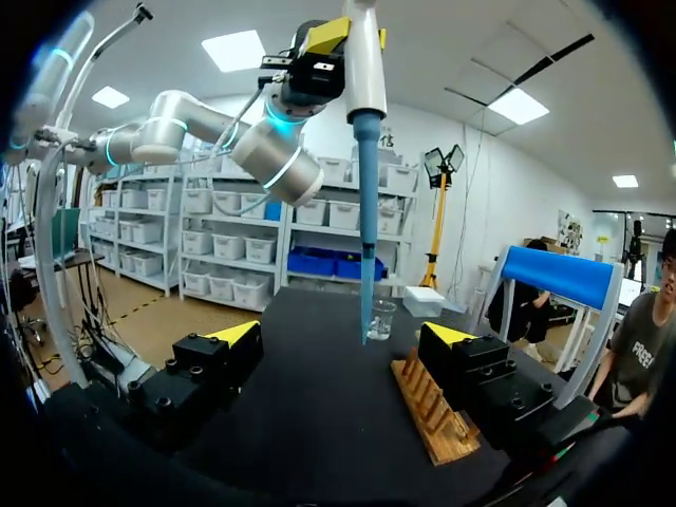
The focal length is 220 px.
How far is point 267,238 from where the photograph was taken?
2.439 meters

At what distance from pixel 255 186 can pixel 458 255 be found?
8.478 feet

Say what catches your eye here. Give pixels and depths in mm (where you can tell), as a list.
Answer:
- rack (433, 406): 217 mm
- blue-topped stand (560, 277)
- small clear beaker (382, 318)

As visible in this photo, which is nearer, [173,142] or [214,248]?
[173,142]

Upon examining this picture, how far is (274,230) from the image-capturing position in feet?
7.987

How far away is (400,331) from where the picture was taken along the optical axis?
0.552 meters

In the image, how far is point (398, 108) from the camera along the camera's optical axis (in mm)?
2336

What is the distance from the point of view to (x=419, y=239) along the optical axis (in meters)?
2.488

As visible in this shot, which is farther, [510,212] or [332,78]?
[510,212]

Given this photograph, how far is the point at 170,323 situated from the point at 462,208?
3.415m

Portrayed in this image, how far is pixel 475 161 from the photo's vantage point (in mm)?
2449

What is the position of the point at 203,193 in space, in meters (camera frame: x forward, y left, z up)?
(1.784, 1.322, 0.511)

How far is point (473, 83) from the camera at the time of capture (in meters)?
1.521

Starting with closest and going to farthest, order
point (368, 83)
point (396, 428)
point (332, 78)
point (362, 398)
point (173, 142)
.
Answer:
point (368, 83) < point (332, 78) < point (396, 428) < point (362, 398) < point (173, 142)

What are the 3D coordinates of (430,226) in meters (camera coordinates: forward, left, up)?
(2.479, -1.037, 0.247)

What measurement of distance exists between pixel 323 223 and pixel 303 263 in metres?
0.417

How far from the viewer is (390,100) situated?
2298 mm

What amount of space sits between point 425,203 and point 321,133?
144.9 cm
